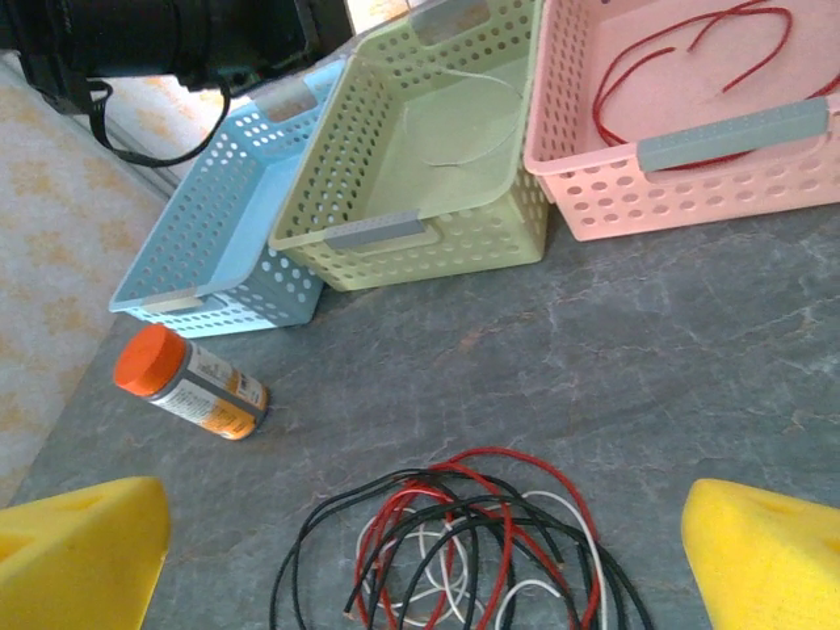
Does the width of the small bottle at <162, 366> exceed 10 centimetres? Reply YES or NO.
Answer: NO
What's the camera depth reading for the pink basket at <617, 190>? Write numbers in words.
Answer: thirty centimetres
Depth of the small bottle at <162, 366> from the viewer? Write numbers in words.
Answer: thirty-six centimetres
